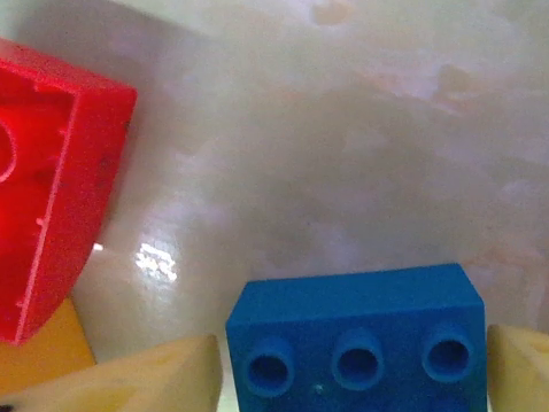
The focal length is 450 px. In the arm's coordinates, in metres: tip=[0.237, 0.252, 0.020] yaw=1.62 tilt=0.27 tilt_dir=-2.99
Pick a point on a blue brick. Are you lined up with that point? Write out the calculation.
Blue brick: pixel (357, 364)
Going straight down, the gripper lands at: (351, 350)
Error right in the image ≈ 0.002 m
Error up in the image ≈ 0.003 m
Image right, in the arm's axes = (cos(yaw), sin(yaw)) = (cos(1.62), sin(1.62)) = (-0.049, 0.999)
Image up, in the arm's axes = (-sin(yaw), cos(yaw)) = (-0.999, -0.049)
Move = error right · image right + error up · image up = 0.002 · (-0.049, 0.999) + 0.003 · (-0.999, -0.049) = (-0.003, 0.002) m
Target = tip + move = (0.237, 0.252) + (-0.003, 0.002) = (0.234, 0.254) m
Length of the move = √((-0.003)² + 0.002²) = 0.004 m
Lined up (within 0.02 m)? 0.004 < 0.02, so yes
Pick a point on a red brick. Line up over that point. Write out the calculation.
Red brick: pixel (30, 210)
Going straight down, the gripper lands at: (351, 350)
Error right in the image ≈ -0.057 m
Error up in the image ≈ 0.033 m
Image right, in the arm's axes = (cos(yaw), sin(yaw)) = (cos(1.62), sin(1.62)) = (-0.049, 0.999)
Image up, in the arm's axes = (-sin(yaw), cos(yaw)) = (-0.999, -0.049)
Move = error right · image right + error up · image up = -0.057 · (-0.049, 0.999) + 0.033 · (-0.999, -0.049) = (-0.030, -0.059) m
Target = tip + move = (0.237, 0.252) + (-0.030, -0.059) = (0.207, 0.193) m
Length of the move = √((-0.030)² + (-0.059)²) = 0.066 m
Lined up before the move (within 0.02 m)? 0.066 ≥ 0.02, so no
